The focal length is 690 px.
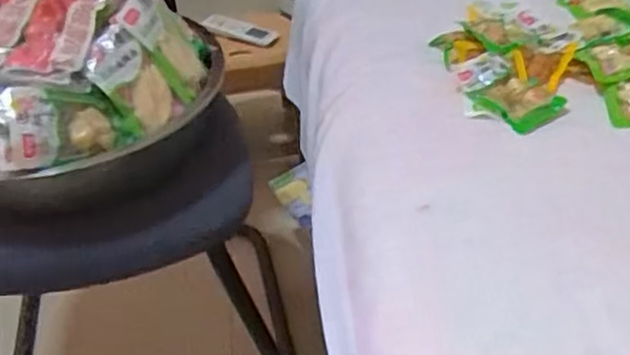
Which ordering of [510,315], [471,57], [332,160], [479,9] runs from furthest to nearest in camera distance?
[479,9] → [471,57] → [332,160] → [510,315]

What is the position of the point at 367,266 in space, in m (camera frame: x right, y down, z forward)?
(0.046, 0.076, 0.587)

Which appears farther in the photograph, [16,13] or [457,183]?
[16,13]

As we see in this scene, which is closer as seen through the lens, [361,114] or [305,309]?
[361,114]

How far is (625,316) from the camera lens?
529 mm

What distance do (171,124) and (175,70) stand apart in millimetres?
71

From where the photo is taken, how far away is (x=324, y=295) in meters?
0.57

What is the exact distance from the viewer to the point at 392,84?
790 millimetres

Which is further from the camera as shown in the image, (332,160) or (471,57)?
(471,57)

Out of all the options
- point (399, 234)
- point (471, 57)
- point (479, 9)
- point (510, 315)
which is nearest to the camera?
point (510, 315)

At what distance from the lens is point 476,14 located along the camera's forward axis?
0.88 metres

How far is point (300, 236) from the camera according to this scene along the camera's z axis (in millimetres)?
1360

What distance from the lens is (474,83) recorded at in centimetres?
76.5

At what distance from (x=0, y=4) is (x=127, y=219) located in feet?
0.86

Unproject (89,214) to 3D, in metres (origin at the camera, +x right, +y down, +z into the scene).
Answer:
(-0.251, 0.041, 0.791)

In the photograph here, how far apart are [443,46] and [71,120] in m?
0.43

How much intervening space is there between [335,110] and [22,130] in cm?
31.9

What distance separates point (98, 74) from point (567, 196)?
1.563 feet

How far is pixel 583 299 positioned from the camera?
0.54 meters

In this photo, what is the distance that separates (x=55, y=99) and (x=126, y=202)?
15.2 cm

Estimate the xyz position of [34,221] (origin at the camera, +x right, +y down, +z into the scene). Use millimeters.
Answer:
(-305, 49, 773)

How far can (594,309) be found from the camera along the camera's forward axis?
534 millimetres

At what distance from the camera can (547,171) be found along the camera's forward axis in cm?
65.5
